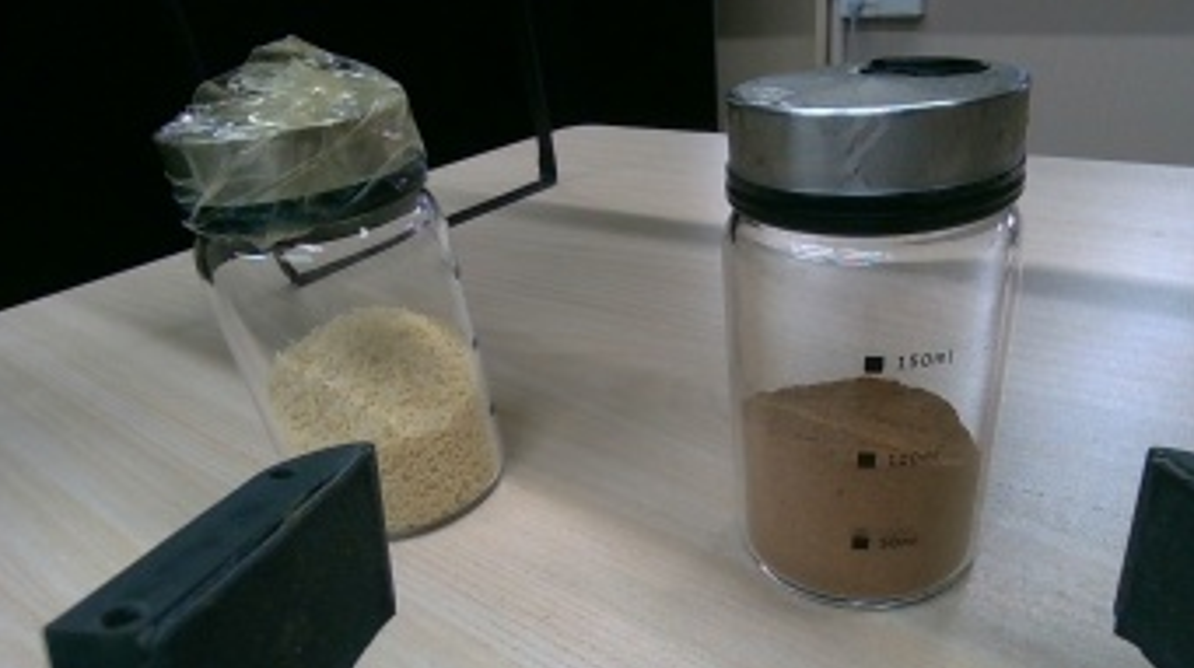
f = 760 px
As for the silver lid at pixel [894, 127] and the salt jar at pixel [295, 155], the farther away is the salt jar.
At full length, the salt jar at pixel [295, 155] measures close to 122 millimeters.
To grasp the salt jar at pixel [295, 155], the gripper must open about 56 millimeters.
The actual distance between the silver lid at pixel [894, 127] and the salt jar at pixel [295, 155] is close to 120 millimeters.
